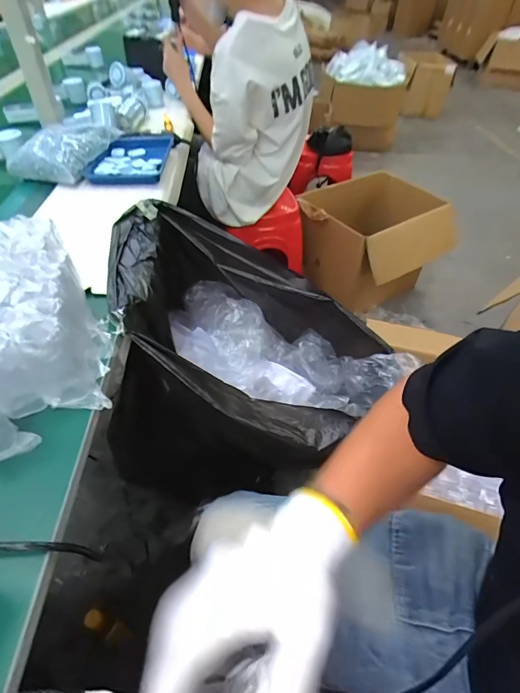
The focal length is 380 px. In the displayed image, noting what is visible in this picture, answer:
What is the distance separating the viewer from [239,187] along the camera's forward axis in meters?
1.181

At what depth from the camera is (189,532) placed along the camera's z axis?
84.1 cm

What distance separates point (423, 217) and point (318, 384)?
99.2 cm

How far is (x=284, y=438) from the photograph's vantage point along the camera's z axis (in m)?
0.593

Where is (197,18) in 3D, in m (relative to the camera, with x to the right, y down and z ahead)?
(-0.266, -1.387, 1.597)

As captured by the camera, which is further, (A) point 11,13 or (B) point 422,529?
(A) point 11,13

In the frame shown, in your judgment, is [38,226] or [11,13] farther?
[11,13]

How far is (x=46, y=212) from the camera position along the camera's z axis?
80.2 centimetres

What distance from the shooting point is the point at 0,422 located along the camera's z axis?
0.377 meters

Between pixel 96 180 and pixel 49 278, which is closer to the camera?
pixel 49 278

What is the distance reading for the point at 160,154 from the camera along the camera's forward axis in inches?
36.23

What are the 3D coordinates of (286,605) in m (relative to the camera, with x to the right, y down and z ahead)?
(0.019, 0.188, 0.275)

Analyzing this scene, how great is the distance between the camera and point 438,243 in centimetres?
145.8

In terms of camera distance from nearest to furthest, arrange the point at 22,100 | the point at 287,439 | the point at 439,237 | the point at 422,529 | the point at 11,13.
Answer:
the point at 422,529, the point at 287,439, the point at 11,13, the point at 22,100, the point at 439,237

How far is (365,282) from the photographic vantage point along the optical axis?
65.05 inches

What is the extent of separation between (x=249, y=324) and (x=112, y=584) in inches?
26.25

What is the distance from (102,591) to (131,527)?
5.88 inches

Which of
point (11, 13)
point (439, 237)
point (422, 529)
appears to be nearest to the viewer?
point (422, 529)

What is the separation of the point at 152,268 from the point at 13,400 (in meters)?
0.301

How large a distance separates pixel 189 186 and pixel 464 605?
1212mm

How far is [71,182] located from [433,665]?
947 mm

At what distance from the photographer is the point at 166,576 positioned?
2.594ft

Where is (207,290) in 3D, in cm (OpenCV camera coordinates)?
(-12.2, -13.0, 88.2)
